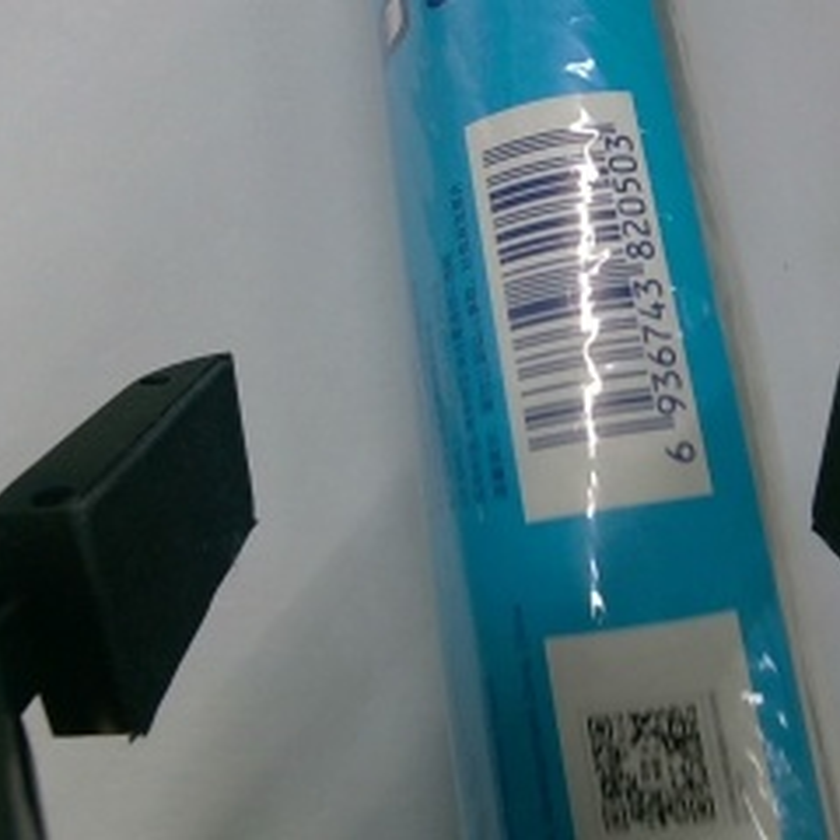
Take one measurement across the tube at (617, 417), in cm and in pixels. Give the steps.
Real size ≈ 4.5 cm
Edge pixels: (434, 438), (736, 405)
Size in the image = √((736 − 434)² + (438 − 405)²) = 304 px
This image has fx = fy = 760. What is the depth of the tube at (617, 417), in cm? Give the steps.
Depth = focal length × real size ÷ size in the image = 760 × 4.5 ÷ 304 = 11.2 cm
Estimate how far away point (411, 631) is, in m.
0.15
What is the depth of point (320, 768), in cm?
14.9
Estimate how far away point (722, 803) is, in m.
0.10
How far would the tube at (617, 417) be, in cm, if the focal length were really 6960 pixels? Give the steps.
Depth = focal length × real size ÷ size in the image = 6960 × 4.5 ÷ 304 = 103.0 cm
